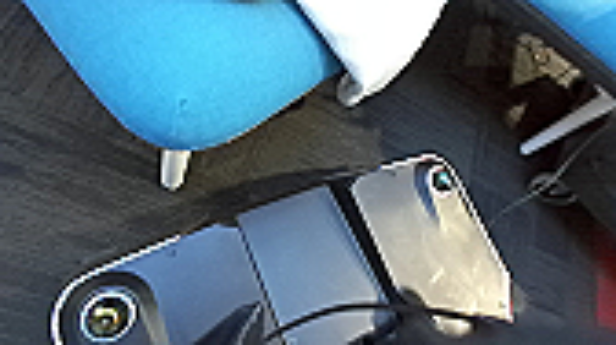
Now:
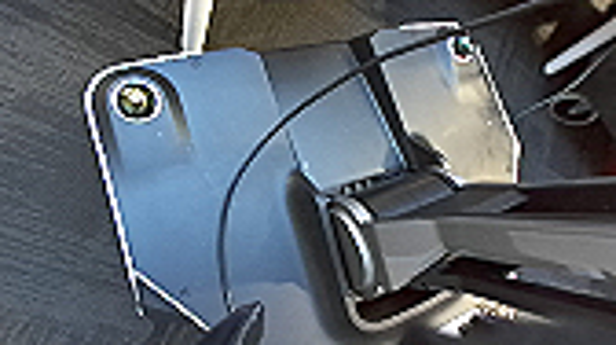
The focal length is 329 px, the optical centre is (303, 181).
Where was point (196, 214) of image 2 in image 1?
out of view
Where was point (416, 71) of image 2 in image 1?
[398, 214]
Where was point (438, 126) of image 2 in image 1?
[426, 273]
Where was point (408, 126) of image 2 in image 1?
[397, 280]
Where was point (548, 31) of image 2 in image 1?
[518, 111]
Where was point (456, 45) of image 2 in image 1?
[435, 182]
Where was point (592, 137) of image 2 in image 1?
[575, 210]
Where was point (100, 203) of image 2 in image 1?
out of view
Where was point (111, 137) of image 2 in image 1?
out of view
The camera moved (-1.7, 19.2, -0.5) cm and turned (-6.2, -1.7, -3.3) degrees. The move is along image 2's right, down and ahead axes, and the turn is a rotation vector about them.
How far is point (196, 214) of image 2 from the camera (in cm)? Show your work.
Match in image 1: out of view, so can't triangulate
Depth by eye ≈ 39.5 cm
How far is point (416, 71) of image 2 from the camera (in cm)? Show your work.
Match in image 1: (398, 214)
Lens distortion: small
Without the rotation = (398, 214) rotated by (6.2, 1.7, 3.3) degrees = (407, 184)
Disparity in y = 184 - 71 = 113 px
Pixels from centre = 184 - 181 = 3 px
Depth = (focal length * move down - pixels from centre * move ahead) / disparity = (329 * 19.2 - 3 * (-0.5)) / 113 = (6316.8 - (-1.5)) / 113 = 6318.3 / 113 = 55.9 cm
